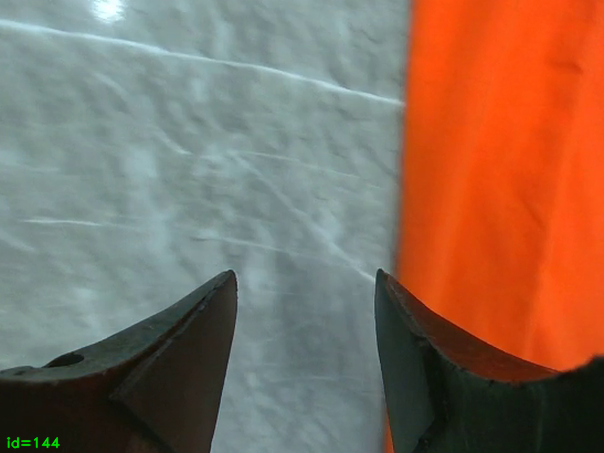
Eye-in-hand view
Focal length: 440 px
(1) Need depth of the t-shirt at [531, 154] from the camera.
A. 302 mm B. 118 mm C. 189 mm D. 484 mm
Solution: C.
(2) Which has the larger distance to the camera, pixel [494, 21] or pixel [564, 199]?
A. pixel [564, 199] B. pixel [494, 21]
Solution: A.
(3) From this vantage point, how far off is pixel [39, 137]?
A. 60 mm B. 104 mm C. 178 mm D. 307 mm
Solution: C.
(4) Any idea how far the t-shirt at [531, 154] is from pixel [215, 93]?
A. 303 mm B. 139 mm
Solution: B.
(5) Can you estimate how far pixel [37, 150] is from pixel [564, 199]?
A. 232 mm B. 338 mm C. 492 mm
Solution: A.
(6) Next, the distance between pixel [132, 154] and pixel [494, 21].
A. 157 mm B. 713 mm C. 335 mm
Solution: A.
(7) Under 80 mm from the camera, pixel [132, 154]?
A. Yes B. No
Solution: B.
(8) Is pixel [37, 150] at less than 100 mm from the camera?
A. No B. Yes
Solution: A.
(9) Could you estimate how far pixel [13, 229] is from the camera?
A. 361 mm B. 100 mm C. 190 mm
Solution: C.
